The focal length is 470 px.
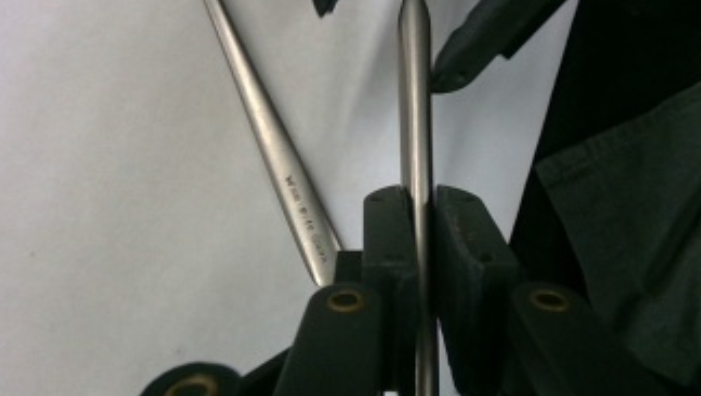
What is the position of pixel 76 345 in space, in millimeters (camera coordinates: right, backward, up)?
(-86, -153, -46)

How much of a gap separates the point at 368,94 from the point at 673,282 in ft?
0.527

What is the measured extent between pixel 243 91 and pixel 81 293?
3.27 inches

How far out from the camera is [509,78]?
16.2 centimetres

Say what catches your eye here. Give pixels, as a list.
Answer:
- knife [416,96]

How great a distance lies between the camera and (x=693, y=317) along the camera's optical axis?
0.194 meters

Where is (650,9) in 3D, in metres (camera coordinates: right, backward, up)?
(0.147, -0.219, 0.093)

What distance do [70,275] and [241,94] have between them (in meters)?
0.080

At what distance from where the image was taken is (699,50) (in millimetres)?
216

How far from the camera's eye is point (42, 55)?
16.6 cm

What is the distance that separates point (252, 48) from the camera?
0.165 m

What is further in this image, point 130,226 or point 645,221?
point 645,221

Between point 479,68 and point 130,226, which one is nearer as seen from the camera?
point 479,68

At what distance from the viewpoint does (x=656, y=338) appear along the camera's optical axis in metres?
0.196

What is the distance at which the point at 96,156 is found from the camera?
0.527 ft

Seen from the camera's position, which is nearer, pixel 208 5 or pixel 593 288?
pixel 208 5

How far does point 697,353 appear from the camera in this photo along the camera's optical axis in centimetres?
19.1

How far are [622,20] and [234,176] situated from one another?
19.4cm
